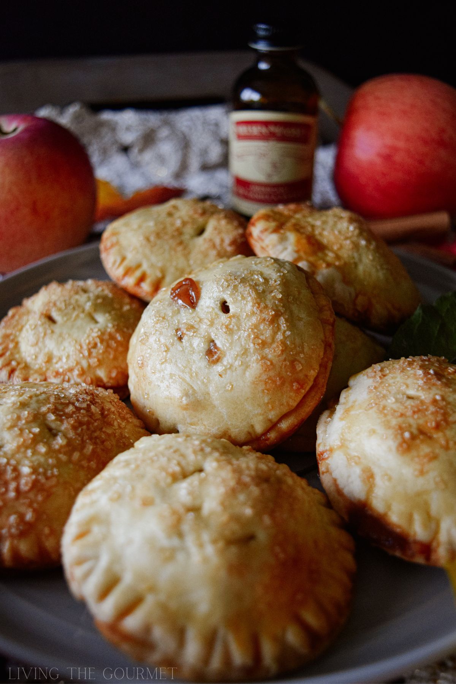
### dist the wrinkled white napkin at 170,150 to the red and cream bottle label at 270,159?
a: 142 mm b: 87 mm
a

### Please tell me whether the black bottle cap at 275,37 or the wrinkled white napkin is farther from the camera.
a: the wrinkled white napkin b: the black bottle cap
a

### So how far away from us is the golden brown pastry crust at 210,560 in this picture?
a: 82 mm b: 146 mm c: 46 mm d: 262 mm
d

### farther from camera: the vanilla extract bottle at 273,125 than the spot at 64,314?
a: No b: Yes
b

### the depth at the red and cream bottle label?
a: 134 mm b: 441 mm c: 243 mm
b

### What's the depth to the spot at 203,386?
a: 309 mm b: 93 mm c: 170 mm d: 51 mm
a

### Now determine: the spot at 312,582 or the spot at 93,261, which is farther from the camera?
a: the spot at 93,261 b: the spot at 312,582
a

